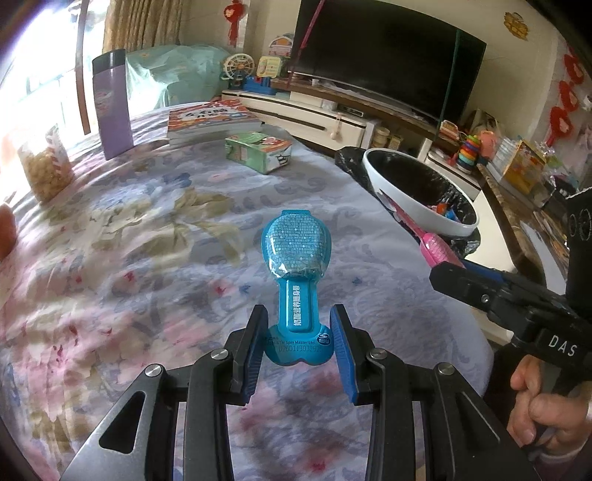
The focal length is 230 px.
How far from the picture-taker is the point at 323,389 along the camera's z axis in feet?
0.410

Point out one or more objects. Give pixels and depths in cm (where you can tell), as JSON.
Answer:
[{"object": "green carton", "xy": [259, 152], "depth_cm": 24.8}, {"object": "TV", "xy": [389, 56]}, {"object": "bin", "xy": [407, 207]}, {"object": "blue spoon-shaped candy pack", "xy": [296, 252], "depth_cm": 13.2}, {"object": "pink pack", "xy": [437, 252], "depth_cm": 12.6}, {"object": "purple tumbler", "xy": [111, 111]}]

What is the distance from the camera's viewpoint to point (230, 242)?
0.189 m

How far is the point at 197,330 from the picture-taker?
0.137 metres

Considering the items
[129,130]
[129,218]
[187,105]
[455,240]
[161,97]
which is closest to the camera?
[129,218]

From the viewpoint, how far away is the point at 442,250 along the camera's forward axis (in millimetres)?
125

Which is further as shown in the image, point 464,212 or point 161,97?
point 161,97

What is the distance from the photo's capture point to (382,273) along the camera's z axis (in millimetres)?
192

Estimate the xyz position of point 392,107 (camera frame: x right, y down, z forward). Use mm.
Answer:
(557, -878, 1084)

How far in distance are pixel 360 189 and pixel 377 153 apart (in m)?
0.120

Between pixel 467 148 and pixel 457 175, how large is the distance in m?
0.186

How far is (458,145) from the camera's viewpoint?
96.2 centimetres

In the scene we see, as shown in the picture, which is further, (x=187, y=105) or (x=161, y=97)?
(x=161, y=97)

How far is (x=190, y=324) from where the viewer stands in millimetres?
138

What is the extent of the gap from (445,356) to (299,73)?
1713 mm

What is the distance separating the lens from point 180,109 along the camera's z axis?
1.174 feet

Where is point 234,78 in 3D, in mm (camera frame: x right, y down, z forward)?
(-498, -1334, 1313)

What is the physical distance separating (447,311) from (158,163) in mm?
389
